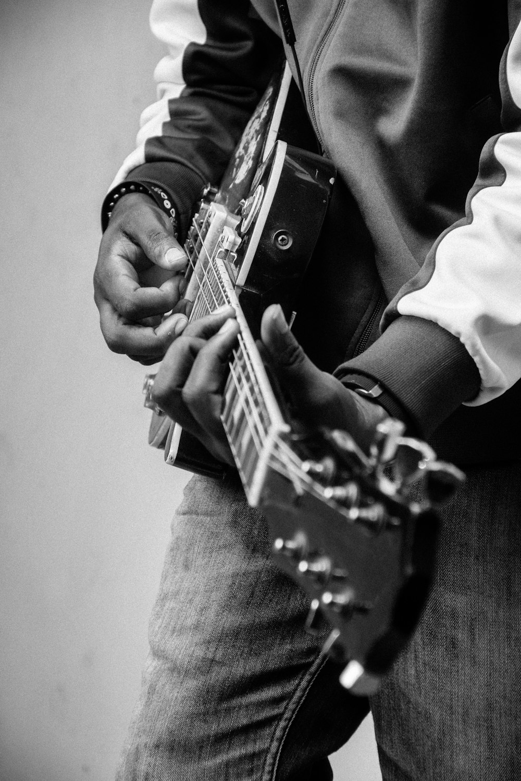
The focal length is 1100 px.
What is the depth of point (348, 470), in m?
0.830
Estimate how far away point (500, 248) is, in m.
1.040
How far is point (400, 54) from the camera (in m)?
1.261
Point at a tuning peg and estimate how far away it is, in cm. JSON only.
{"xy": [344, 602], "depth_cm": 80.7}
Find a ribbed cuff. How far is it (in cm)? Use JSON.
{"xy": [419, 370], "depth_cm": 102.1}
